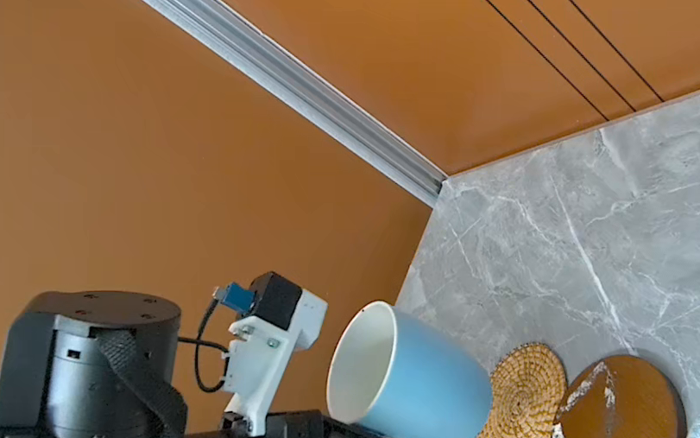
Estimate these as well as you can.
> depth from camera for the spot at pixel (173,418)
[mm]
About 301 millimetres.
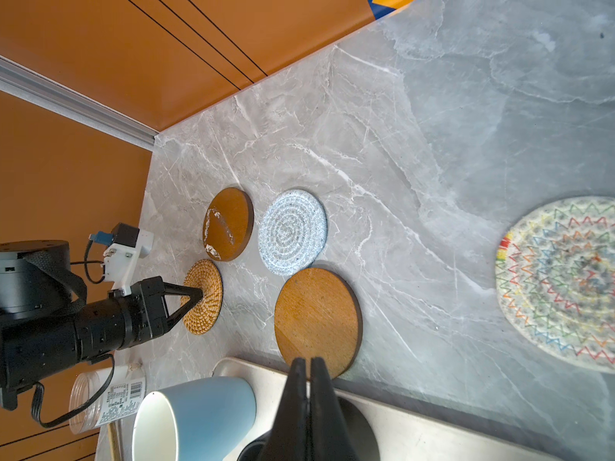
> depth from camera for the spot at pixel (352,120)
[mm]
About 310 millimetres.
